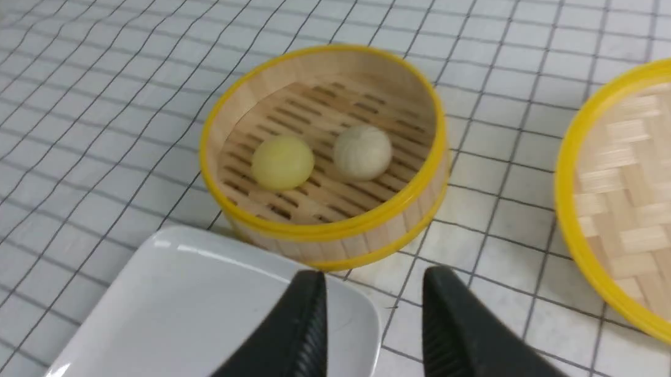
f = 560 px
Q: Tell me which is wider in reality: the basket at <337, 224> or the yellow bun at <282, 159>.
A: basket
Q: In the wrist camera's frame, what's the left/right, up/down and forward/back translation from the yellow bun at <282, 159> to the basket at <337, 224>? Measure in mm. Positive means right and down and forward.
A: 50, 50, -64
